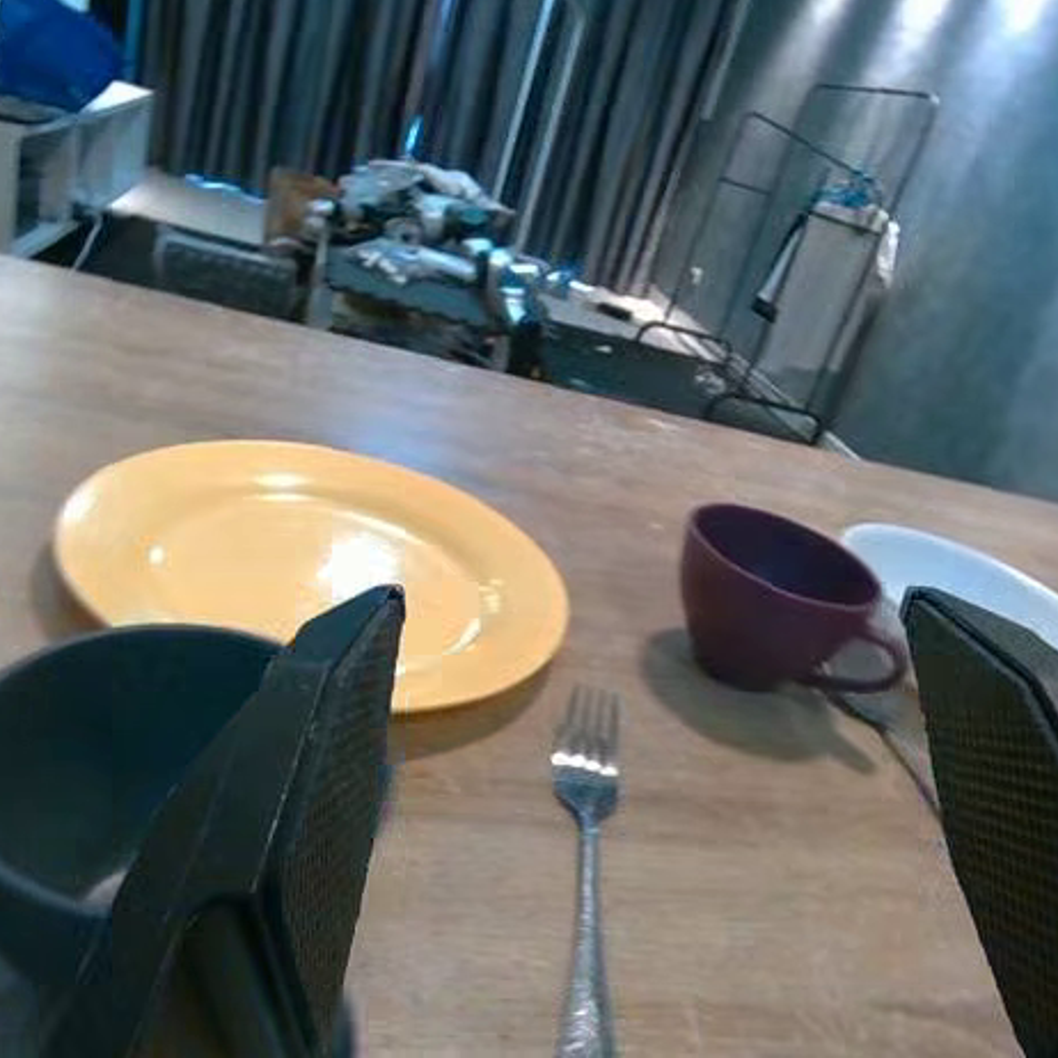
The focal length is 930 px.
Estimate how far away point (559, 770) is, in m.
0.328
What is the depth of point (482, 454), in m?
0.595
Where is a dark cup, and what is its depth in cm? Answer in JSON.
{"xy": [777, 594], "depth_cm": 37.9}
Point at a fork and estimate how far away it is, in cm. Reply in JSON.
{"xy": [585, 754], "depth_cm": 34.0}
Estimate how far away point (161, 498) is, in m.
0.400
